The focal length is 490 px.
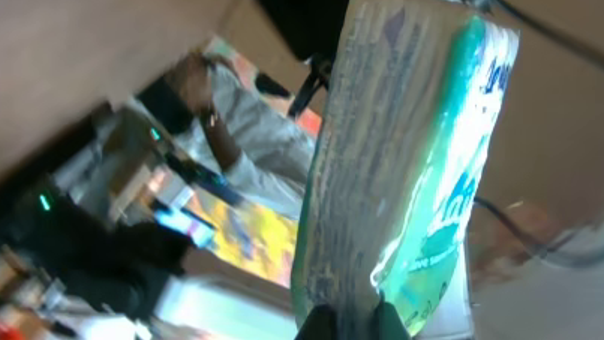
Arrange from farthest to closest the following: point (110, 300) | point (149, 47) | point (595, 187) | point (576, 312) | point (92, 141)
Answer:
point (576, 312) > point (595, 187) > point (149, 47) > point (92, 141) > point (110, 300)

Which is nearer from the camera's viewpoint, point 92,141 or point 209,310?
point 209,310

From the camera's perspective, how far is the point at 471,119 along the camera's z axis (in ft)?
0.295

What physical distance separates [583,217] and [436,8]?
1024 mm

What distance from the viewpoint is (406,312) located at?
0.103m

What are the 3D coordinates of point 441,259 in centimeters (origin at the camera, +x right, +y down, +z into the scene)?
(3.0, 2.0, 10.3)

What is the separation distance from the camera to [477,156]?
0.323ft

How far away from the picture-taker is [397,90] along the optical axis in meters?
0.086

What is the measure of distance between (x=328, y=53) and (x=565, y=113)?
2.263ft

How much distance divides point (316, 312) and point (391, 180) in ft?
0.088

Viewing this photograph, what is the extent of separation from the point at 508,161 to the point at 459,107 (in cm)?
89.0

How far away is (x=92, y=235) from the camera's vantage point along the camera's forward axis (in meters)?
0.447

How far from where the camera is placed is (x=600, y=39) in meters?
0.737

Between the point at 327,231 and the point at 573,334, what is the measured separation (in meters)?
2.272

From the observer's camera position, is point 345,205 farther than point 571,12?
No

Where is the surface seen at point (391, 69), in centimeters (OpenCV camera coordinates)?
(1.6, -1.8, 8.6)

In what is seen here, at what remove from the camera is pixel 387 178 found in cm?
8.8

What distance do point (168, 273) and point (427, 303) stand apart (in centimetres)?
36.4

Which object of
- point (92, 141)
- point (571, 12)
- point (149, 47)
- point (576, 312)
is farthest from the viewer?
point (576, 312)

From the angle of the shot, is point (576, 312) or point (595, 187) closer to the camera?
point (595, 187)

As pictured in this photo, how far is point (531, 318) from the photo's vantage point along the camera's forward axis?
1.986 m

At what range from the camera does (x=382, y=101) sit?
88 millimetres

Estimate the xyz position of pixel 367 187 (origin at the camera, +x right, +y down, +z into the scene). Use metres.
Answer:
(0.012, 0.003, 0.091)
